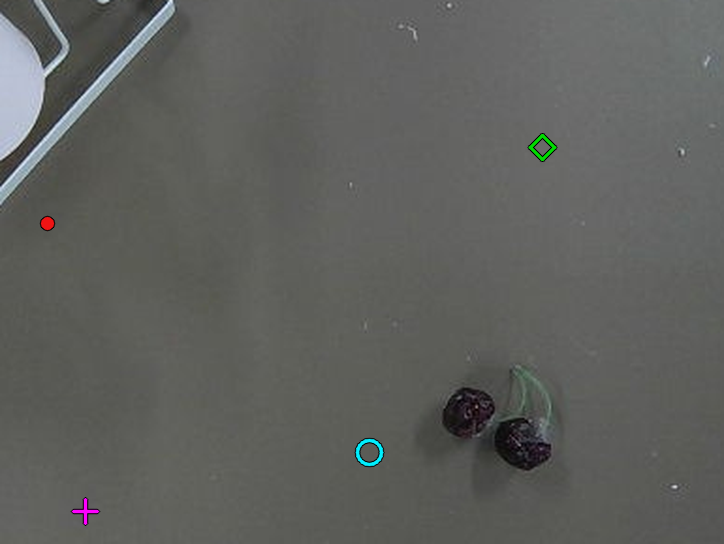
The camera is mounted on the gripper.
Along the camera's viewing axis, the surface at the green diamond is 47.4cm out.
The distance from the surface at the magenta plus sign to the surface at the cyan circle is 14.1cm.
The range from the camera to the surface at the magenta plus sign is 41.7cm.
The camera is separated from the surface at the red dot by 43.1cm.
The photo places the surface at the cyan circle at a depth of 44.0cm.
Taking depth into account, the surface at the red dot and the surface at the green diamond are 26.1cm apart.
